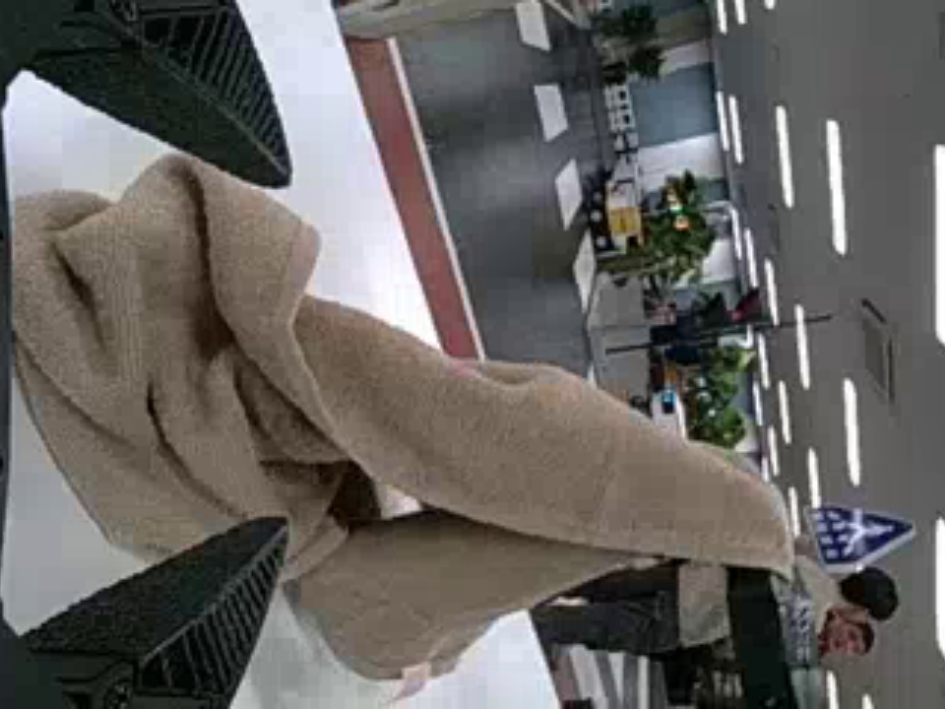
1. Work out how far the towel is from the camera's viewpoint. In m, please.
0.28 m
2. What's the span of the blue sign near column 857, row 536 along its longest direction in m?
0.47 m
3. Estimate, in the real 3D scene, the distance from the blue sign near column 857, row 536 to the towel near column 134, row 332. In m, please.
3.62 m
